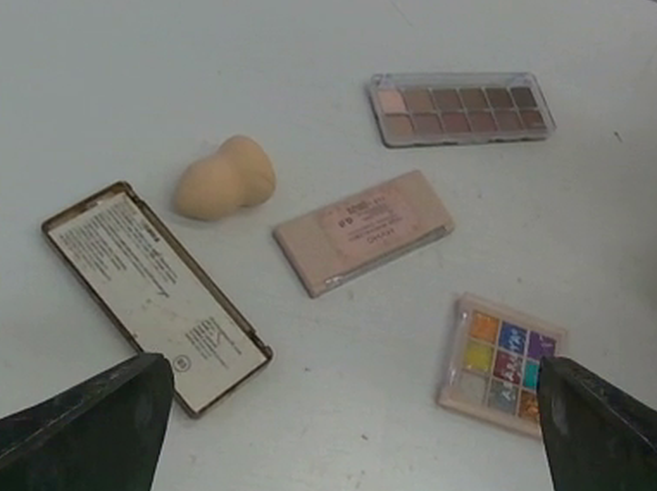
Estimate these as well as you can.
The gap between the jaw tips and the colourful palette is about 10.3 inches.
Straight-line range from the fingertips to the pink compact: 10.0 inches.
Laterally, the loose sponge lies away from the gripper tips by 3.0 inches left.
